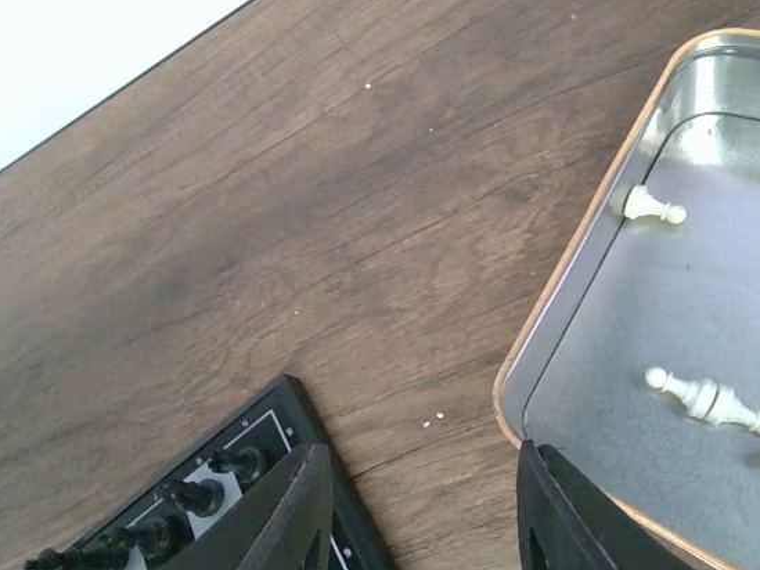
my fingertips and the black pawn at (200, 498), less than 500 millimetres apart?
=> yes
